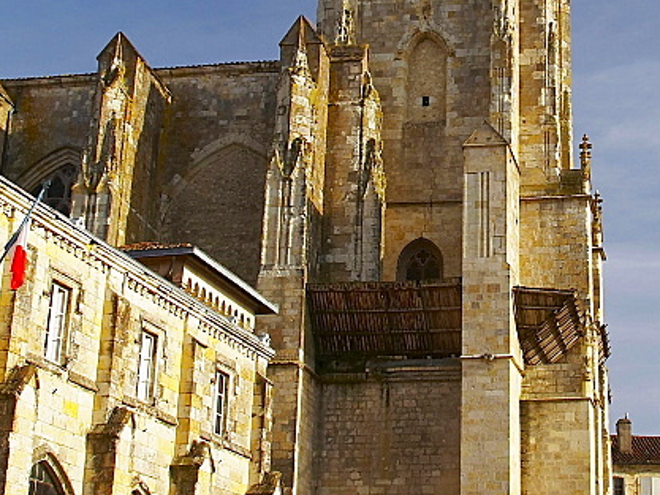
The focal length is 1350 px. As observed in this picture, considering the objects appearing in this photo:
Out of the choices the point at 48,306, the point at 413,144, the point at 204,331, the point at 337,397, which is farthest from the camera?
the point at 413,144

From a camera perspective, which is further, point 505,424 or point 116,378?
point 505,424

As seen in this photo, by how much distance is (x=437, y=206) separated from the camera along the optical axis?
32.3 m

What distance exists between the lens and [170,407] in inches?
825

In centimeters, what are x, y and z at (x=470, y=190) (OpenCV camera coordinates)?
(263, -106, 2525)

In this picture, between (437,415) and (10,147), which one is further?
(10,147)

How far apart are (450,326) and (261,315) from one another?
3.66m

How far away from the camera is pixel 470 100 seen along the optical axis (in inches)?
1315

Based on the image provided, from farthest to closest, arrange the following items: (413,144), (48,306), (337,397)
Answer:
(413,144), (337,397), (48,306)

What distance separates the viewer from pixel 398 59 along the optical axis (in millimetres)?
34289

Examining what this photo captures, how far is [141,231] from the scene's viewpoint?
3159 cm

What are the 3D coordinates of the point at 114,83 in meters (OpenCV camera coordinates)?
(-4.79, -3.71, 30.94)

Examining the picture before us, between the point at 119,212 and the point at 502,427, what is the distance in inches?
416

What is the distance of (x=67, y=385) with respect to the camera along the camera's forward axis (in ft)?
59.7

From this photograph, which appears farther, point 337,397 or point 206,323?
point 337,397

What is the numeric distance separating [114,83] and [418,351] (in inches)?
376

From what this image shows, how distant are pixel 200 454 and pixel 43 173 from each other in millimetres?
14015

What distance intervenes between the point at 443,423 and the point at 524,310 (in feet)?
8.72

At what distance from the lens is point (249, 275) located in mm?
31214

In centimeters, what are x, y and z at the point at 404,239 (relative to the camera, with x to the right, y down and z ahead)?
(177, -19, 3227)

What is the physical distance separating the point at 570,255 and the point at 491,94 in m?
4.82

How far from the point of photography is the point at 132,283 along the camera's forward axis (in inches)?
791

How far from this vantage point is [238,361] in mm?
23973
